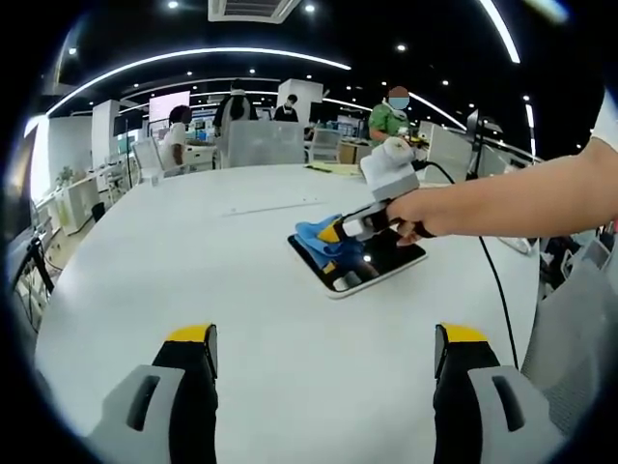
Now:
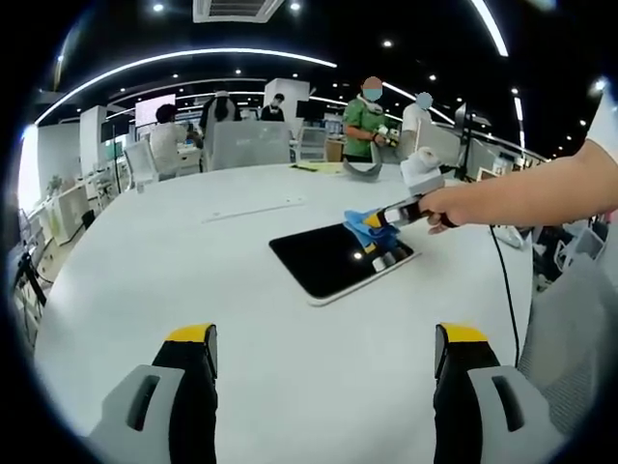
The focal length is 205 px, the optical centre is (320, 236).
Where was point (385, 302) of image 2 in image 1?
[394, 300]
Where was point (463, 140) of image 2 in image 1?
[474, 146]
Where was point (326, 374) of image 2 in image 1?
[335, 366]
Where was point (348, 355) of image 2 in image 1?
[356, 348]
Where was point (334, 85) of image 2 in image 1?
[348, 88]
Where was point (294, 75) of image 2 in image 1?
[308, 77]
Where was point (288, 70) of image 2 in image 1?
[302, 71]
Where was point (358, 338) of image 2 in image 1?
[367, 333]
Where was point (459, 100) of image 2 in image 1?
[471, 106]
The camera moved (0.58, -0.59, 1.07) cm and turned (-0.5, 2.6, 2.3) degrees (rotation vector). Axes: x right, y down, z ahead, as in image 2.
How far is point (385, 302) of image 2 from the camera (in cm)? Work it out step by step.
Match in image 1: (394, 300)
Lens distortion: small
Without the rotation = (394, 300) rotated by (0.5, -2.6, -2.3) degrees = (386, 294)
Disparity in y = 294 - 302 = -8 px, too small to triangulate
Estimated depth ≈ 25.5 cm
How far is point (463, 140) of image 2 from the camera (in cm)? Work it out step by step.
Match in image 1: (474, 146)
Lens distortion: too large to triangulate
Estimated depth ≈ 156.2 cm
